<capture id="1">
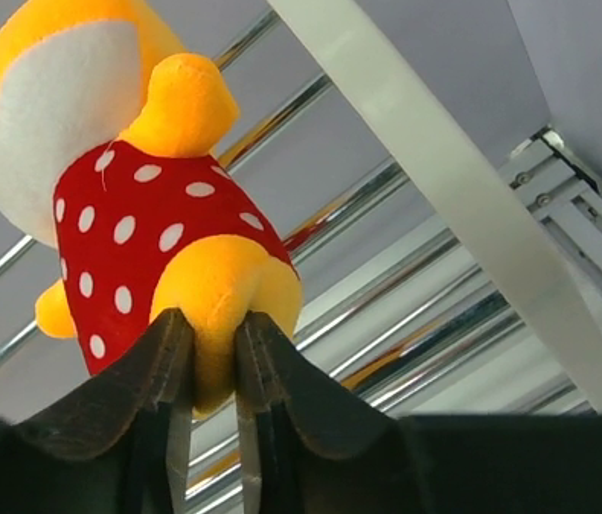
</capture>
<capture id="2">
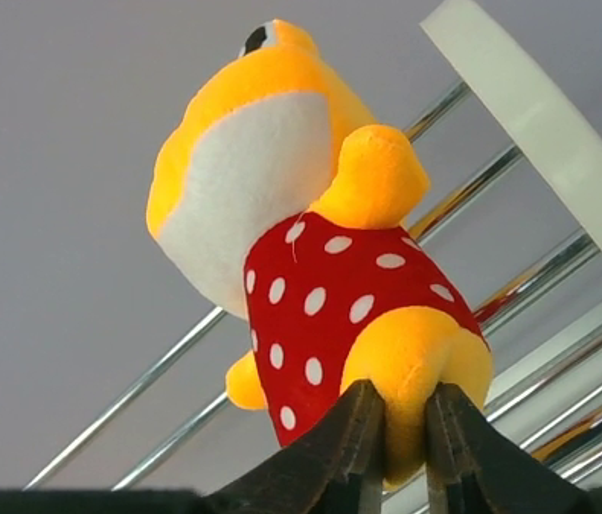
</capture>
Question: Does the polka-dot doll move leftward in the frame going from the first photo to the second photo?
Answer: no

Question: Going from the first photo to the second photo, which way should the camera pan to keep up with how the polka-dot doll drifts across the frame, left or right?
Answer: right

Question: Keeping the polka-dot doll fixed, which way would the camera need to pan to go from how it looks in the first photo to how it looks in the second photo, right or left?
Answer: left

